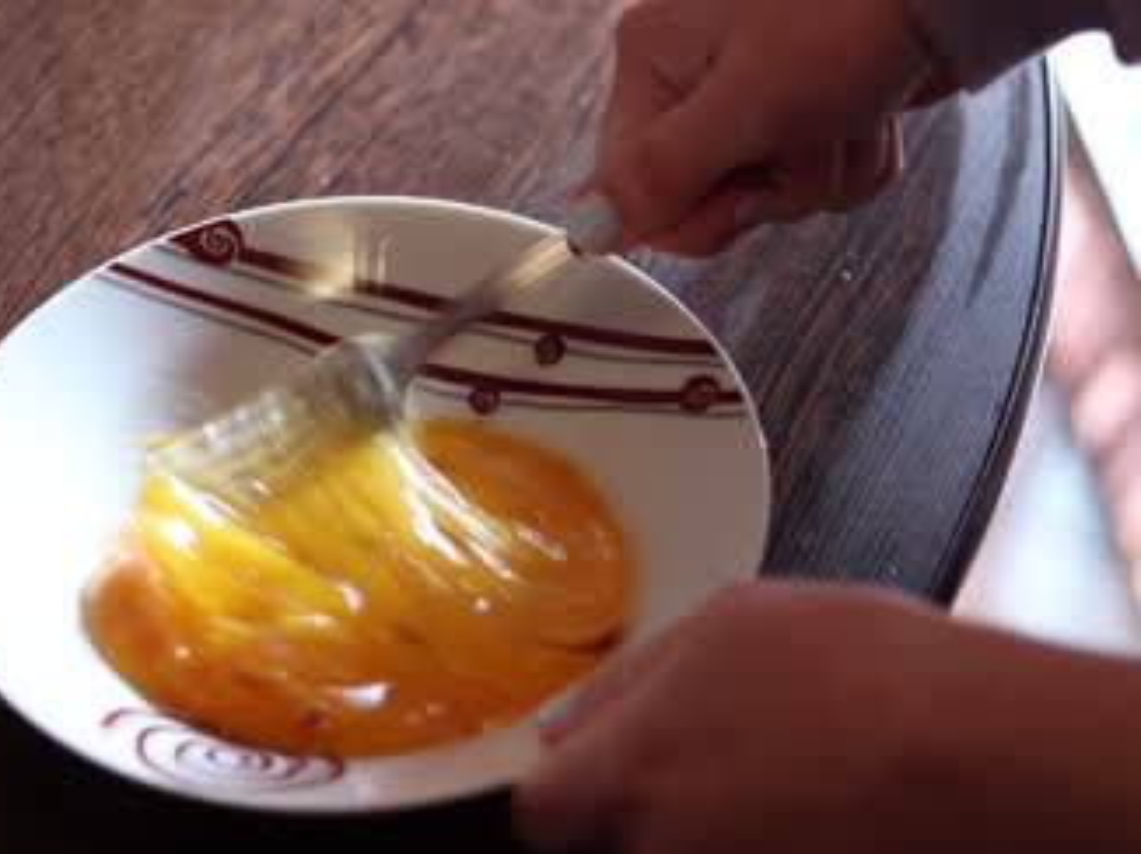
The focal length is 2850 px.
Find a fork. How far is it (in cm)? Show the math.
Pixel: (358, 379)
Endpoints: (190, 484), (614, 218)
Apparent size = sqrt((614 - 190)^2 + (484 - 218)^2) = 501 px
Actual size: about 12.6 cm
Distance from the camera = focal length * actual size / apparent size = 2850 * 12.6 / 501 = 71.7 cm
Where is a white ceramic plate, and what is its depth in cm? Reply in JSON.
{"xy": [257, 334], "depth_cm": 74.0}
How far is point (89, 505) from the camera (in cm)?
70.3
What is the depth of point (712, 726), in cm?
57.2
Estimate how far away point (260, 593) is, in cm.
68.7
